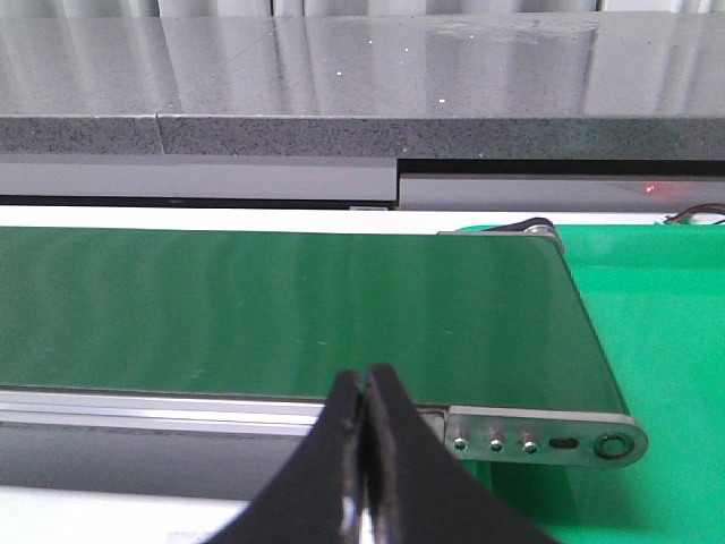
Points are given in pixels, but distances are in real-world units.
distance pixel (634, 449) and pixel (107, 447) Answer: As the crow flies, pixel (634, 449) to pixel (107, 447) is 24.0 cm.
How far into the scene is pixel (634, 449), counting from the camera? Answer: Pixel (634, 449) lies at roughly 23.5 cm from the camera.
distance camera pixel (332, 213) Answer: The distance from the camera to pixel (332, 213) comes out to 55.6 cm.
